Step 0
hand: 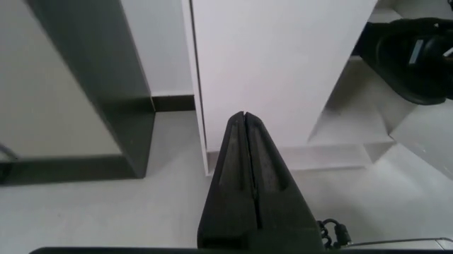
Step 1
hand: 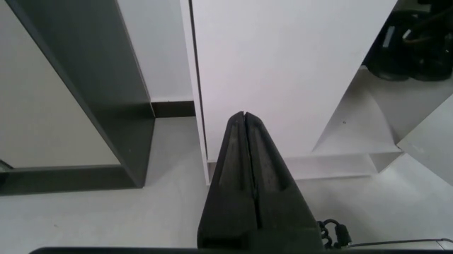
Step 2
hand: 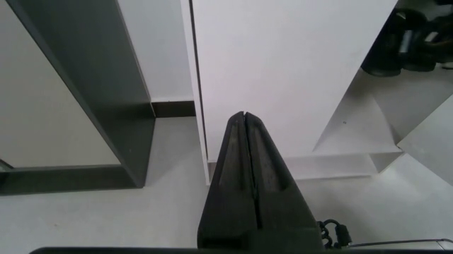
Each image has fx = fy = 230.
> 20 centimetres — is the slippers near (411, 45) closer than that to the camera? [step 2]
No.
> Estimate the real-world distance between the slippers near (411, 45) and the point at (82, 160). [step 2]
Around 69.0 centimetres.
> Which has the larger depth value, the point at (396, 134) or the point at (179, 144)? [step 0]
That's the point at (179, 144).
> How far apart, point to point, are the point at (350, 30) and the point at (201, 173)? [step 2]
About 50.2 centimetres apart.
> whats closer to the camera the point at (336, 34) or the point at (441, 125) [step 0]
Pretty sure it's the point at (336, 34).
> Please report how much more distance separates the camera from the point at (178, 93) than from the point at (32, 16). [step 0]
The gap is 46.9 centimetres.
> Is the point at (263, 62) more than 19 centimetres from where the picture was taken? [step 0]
Yes.
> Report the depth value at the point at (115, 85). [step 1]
The camera is 48.7 centimetres from the point at (115, 85).
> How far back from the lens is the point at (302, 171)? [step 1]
It's 64.9 centimetres away.
